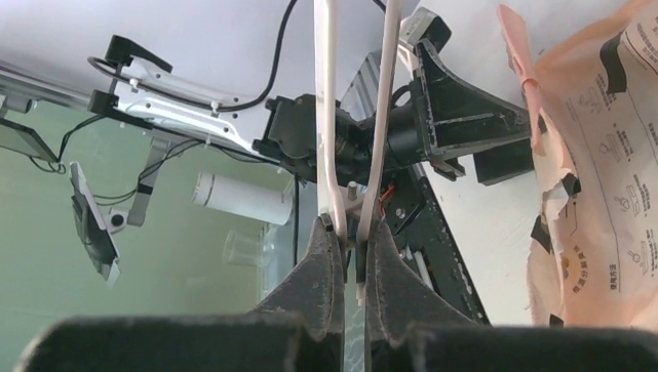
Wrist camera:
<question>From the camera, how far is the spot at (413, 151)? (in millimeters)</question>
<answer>396 mm</answer>
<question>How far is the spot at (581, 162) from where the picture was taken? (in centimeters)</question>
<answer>34.4 cm</answer>
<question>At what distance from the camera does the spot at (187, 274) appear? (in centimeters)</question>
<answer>125.7 cm</answer>
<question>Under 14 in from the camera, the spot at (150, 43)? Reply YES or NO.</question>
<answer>NO</answer>
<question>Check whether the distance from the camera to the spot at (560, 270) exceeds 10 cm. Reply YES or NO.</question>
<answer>YES</answer>
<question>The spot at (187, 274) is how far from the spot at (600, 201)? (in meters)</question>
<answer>1.134 m</answer>
